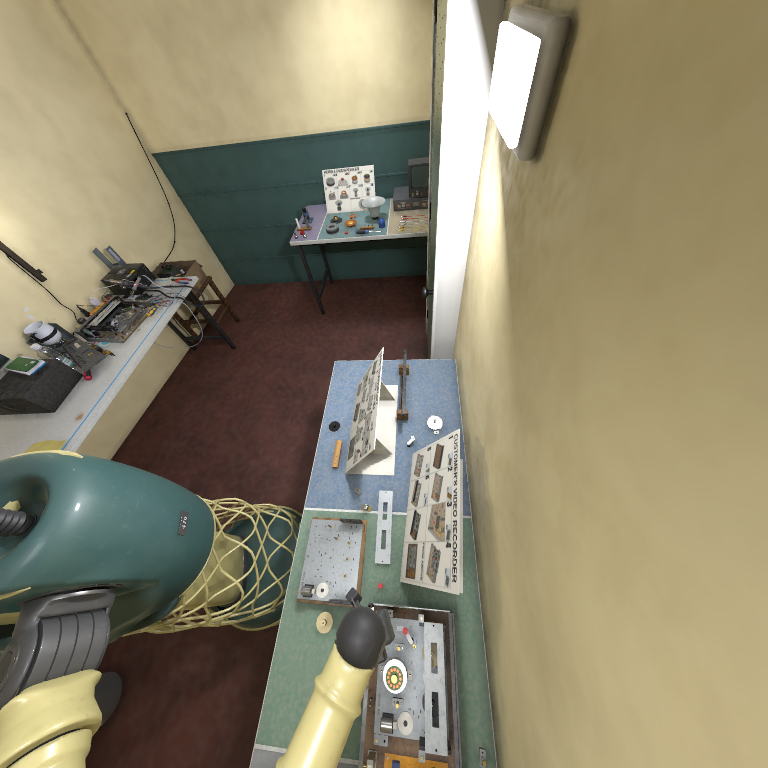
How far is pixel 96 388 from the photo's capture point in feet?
5.147

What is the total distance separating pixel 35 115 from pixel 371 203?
6.662 feet

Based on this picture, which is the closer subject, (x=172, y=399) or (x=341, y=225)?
(x=341, y=225)

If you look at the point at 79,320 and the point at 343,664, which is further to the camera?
the point at 79,320

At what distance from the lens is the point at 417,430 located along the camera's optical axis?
1.175 meters

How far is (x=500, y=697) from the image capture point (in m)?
0.658

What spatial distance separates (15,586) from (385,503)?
33.13 inches

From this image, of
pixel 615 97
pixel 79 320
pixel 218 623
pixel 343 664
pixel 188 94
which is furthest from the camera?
pixel 188 94

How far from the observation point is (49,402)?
147.9 cm

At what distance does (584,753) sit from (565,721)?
0.145ft

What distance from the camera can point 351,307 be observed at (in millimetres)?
2871

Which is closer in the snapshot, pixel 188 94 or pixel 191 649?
pixel 191 649

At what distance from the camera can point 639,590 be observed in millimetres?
239

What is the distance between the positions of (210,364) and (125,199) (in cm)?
135.9

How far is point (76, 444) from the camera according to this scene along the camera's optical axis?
1.379 m

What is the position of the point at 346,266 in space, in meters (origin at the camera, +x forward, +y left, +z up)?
(3.028, 0.404, 1.267)

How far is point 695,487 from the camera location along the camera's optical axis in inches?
7.47

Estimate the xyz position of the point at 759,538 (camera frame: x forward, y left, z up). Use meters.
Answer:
(0.154, -0.206, -0.085)

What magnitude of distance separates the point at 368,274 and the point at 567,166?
2924 millimetres

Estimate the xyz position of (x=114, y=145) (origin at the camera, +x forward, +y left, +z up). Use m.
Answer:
(2.042, 1.960, 1.734)

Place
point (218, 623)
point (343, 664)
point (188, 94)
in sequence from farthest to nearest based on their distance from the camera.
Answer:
point (188, 94), point (218, 623), point (343, 664)

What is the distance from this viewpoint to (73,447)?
4.485ft

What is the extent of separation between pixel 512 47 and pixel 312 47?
2.223 m
